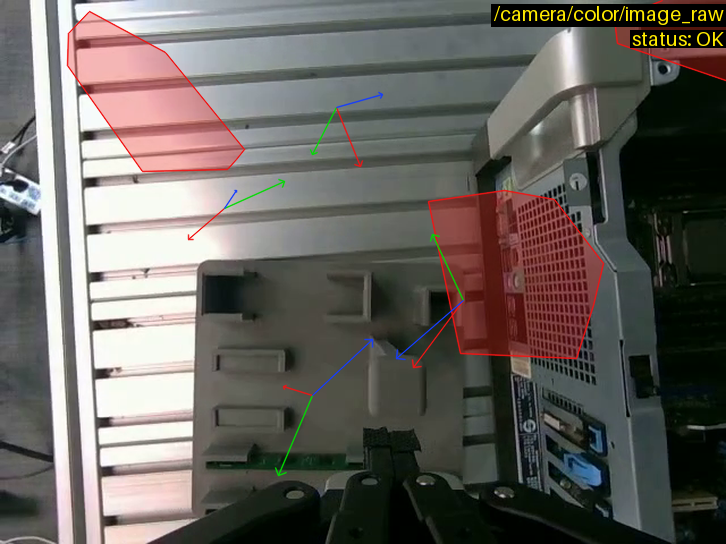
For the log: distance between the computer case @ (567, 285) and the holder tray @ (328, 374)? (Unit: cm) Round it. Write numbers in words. Nineteen centimetres
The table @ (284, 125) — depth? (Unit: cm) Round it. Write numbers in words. Thirty-eight centimetres
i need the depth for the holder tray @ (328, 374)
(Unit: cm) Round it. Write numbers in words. Thirty-six centimetres
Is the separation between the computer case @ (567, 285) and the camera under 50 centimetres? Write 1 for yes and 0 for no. 1
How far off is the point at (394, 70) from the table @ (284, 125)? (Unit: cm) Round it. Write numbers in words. Ten centimetres
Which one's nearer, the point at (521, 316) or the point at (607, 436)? The point at (607, 436)
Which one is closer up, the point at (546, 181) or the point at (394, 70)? The point at (546, 181)
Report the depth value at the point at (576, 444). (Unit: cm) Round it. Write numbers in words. Twenty-six centimetres
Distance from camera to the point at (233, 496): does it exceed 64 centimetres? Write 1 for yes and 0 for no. 0
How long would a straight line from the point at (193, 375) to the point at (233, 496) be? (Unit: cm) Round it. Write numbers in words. Ten centimetres
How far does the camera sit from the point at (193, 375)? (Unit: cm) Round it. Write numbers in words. Thirty-six centimetres
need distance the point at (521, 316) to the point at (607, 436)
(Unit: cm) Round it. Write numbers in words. Twelve centimetres
